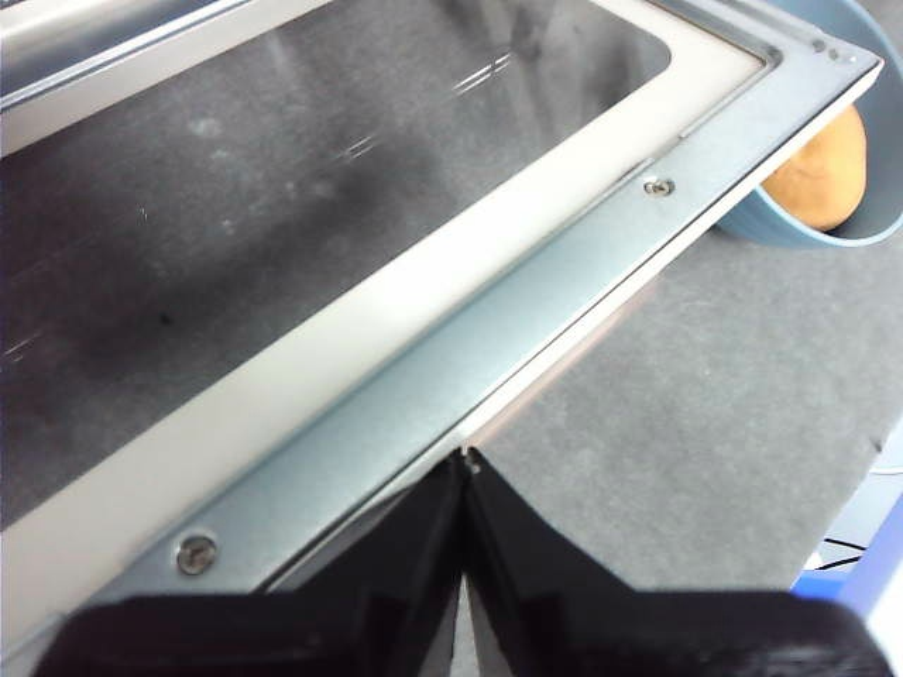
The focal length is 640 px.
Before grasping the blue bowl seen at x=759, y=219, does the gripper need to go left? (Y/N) N
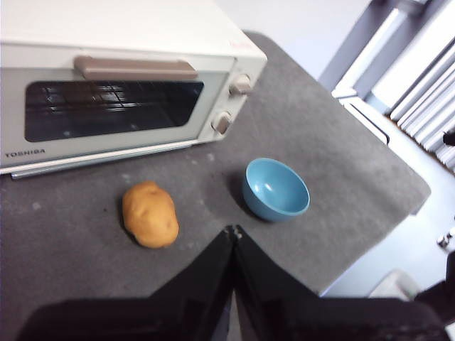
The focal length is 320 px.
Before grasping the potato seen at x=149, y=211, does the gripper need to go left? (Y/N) Y
